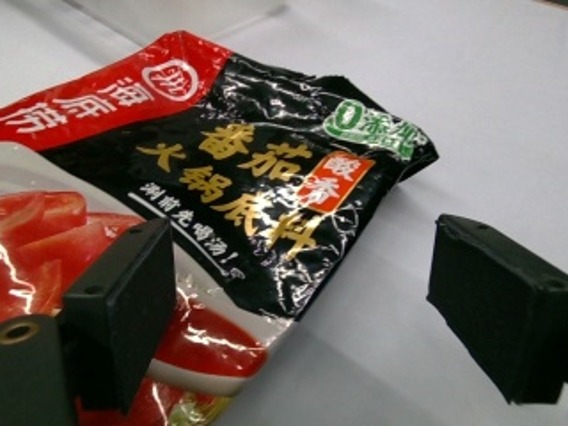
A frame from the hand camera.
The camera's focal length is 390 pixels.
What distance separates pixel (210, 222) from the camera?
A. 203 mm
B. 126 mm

B

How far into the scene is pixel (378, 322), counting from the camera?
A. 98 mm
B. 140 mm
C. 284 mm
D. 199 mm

B

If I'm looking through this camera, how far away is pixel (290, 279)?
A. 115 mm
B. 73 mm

A

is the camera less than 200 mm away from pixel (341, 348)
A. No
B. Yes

B

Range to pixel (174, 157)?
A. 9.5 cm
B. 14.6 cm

B

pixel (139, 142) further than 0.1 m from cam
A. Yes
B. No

A

